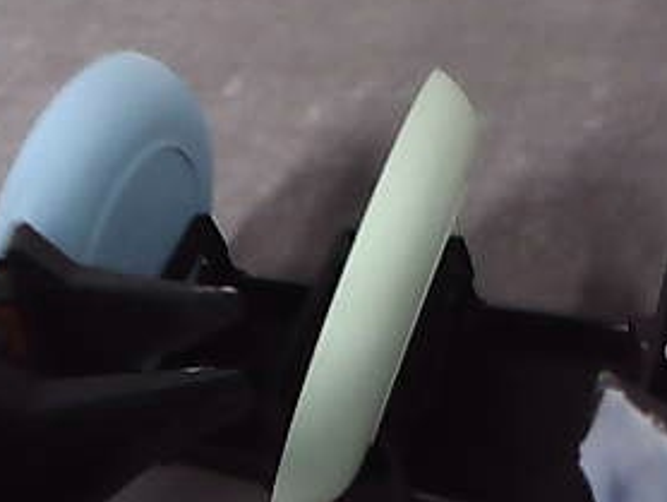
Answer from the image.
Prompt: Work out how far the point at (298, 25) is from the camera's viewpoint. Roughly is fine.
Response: 79 cm

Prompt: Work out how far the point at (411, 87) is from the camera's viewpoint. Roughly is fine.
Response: 70 cm

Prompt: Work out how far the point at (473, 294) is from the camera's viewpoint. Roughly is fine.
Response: 54 cm

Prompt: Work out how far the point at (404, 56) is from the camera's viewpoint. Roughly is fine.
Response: 73 cm

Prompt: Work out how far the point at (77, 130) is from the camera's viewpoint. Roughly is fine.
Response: 45 cm

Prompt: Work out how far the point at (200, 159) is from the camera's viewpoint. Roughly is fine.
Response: 55 cm

